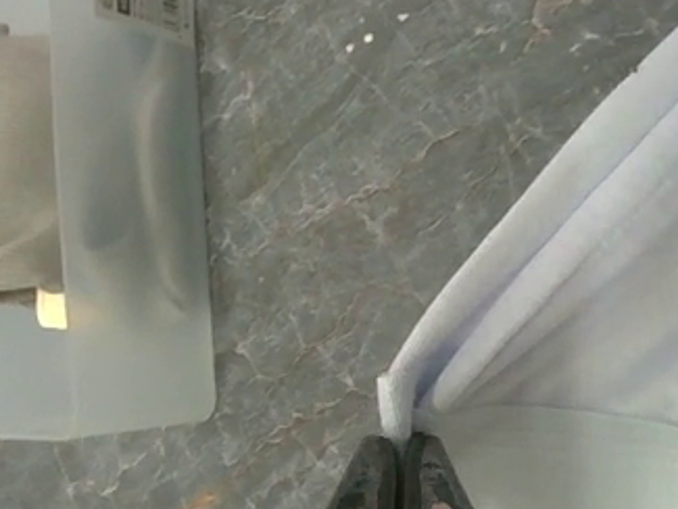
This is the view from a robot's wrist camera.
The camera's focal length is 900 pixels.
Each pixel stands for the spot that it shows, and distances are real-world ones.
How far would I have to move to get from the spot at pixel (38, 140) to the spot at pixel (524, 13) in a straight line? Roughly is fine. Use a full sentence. The direct distance between the spot at pixel (38, 140) and the spot at pixel (524, 13) works out to 6in.
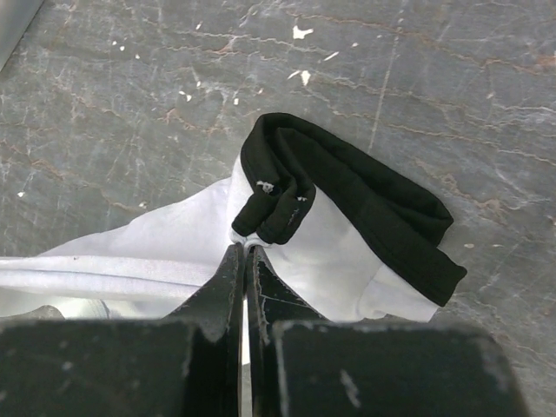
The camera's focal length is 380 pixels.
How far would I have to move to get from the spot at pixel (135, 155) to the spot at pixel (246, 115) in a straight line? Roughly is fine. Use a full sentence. The direct distance between the spot at pixel (135, 155) and the spot at pixel (246, 115) works out to 3in.
